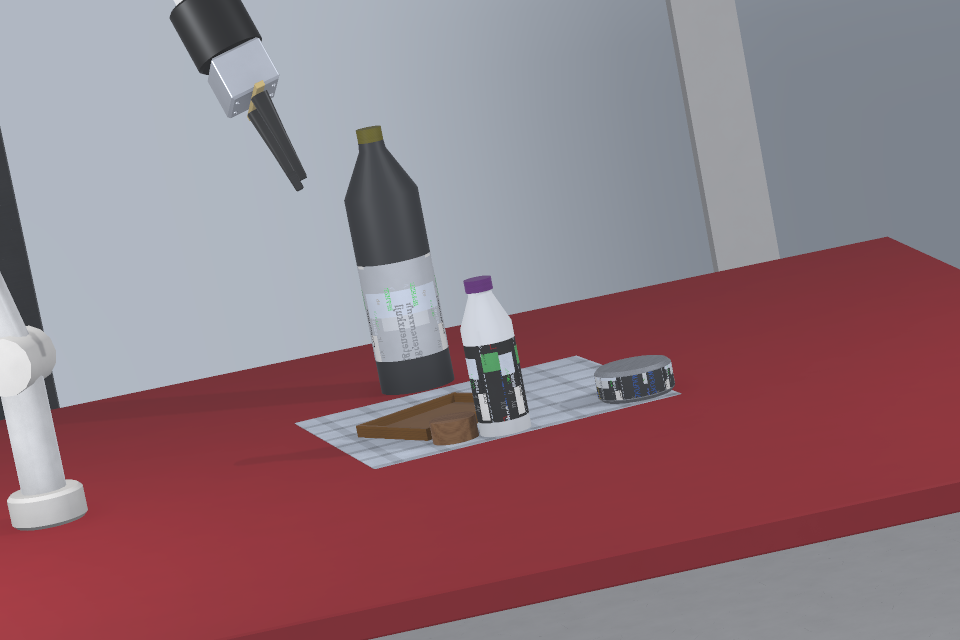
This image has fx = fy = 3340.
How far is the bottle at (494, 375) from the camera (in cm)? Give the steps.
Actual size ≈ 17.0 cm
Edges: (476, 277), (506, 434)
Apparent size = √((506 − 476)² + (434 − 277)²) = 160 px
Depth = focal length × actual size ÷ apparent size = 3340 × 17.0 ÷ 160 = 354.9 cm
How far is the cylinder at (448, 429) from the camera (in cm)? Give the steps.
Actual size ≈ 4.9 cm
Edges: (431, 433), (476, 424)
Apparent size = √((476 − 431)² + (433 − 424)²) = 46 px
Depth = focal length × actual size ÷ apparent size = 3340 × 4.9 ÷ 46 = 355.8 cm
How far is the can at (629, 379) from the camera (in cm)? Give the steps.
Actual size ≈ 8.4 cm
Edges: (596, 386), (672, 372)
Apparent size = √((672 − 596)² + (386 − 372)²) = 77 px
Depth = focal length × actual size ÷ apparent size = 3340 × 8.4 ÷ 77 = 364.4 cm
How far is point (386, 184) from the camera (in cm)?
387.7
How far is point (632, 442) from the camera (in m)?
3.398
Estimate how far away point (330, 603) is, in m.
2.959
